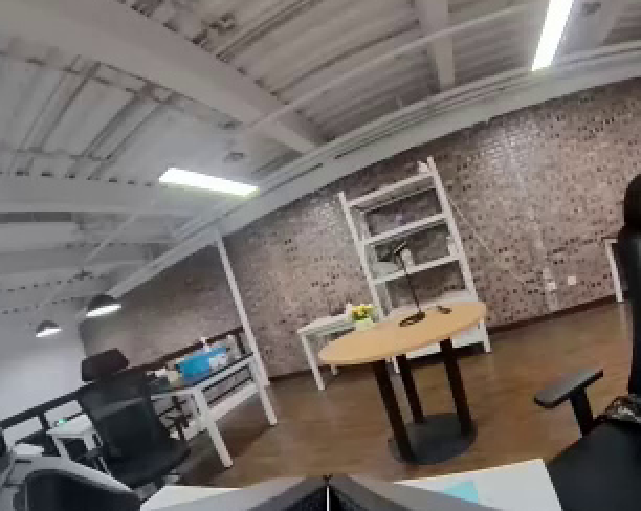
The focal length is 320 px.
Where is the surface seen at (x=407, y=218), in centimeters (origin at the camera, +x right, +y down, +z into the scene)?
(103.1, -45.2, 372.3)

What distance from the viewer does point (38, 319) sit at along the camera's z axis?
4.982 meters

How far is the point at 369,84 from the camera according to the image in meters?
3.247

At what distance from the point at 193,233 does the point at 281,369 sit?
253.9cm

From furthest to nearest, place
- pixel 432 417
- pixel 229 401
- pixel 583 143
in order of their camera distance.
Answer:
pixel 229 401 > pixel 583 143 > pixel 432 417

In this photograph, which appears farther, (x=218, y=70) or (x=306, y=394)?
(x=306, y=394)

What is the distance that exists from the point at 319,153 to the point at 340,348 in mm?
2572

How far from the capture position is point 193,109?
8.873 ft

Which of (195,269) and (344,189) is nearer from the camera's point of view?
(344,189)

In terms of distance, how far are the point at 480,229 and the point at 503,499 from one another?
11.656ft

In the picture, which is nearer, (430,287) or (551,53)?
(551,53)

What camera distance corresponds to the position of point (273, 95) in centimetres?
294.8

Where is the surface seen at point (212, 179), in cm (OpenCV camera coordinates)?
(-98.2, -71.6, 284.8)

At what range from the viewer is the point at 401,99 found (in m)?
3.675

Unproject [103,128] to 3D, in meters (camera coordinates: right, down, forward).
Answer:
(-1.850, -1.150, 2.415)

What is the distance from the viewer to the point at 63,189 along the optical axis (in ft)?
8.690

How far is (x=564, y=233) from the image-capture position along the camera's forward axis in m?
3.034

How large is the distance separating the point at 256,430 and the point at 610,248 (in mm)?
4293

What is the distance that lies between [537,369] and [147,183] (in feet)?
14.613

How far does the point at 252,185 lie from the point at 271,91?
97.2cm

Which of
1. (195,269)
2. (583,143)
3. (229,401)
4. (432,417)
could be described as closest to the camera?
(432,417)

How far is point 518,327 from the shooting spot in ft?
10.458

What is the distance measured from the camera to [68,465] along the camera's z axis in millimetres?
183
